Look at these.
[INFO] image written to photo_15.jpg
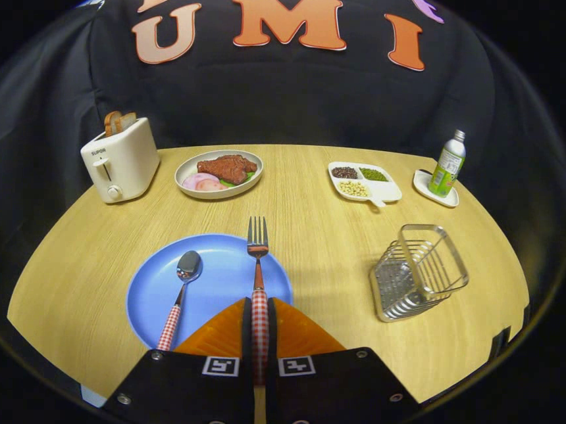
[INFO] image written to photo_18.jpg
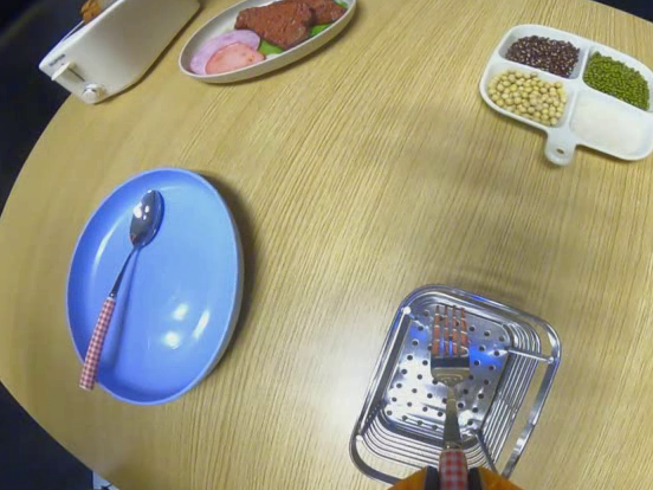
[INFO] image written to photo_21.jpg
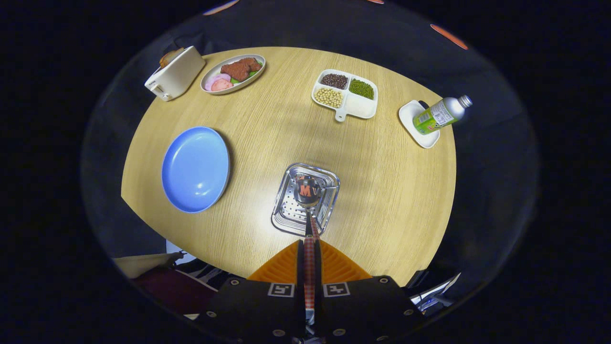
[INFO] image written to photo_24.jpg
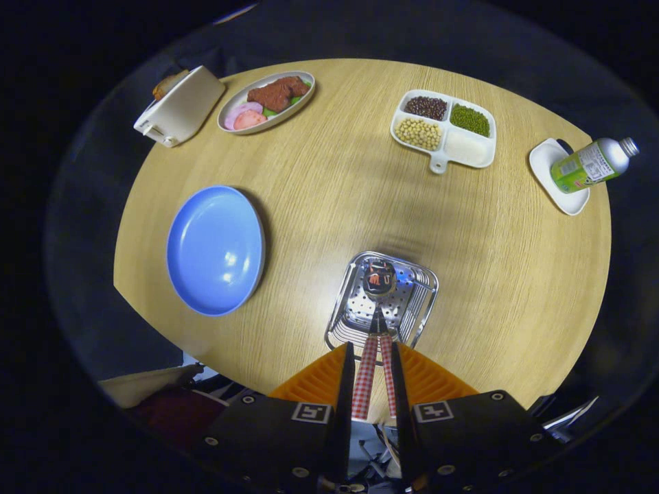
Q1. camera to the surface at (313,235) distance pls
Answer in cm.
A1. Roughly 28.6 cm from the viewpoint.

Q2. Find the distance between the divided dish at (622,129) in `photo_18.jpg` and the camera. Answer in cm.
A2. That's 22.8 cm.

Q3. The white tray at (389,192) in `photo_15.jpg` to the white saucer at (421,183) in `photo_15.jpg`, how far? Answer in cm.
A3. I get 14.1 cm.

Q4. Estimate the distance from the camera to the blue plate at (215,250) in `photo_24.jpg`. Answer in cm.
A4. Roughly 31.3 cm.

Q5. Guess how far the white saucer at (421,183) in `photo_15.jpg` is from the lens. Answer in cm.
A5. Maybe 46.3 cm.

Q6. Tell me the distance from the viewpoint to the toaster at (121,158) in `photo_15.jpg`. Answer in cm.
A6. About 31.6 cm.

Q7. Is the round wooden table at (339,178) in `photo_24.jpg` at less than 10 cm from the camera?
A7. No

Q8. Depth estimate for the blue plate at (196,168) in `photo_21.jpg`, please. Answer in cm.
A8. 28.0 cm, roughly.

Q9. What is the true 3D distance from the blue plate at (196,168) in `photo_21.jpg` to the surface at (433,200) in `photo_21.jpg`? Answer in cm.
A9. 57.3 cm

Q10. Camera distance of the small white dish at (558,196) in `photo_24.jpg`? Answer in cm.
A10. The camera is 19.3 cm from the small white dish at (558,196) in `photo_24.jpg`.

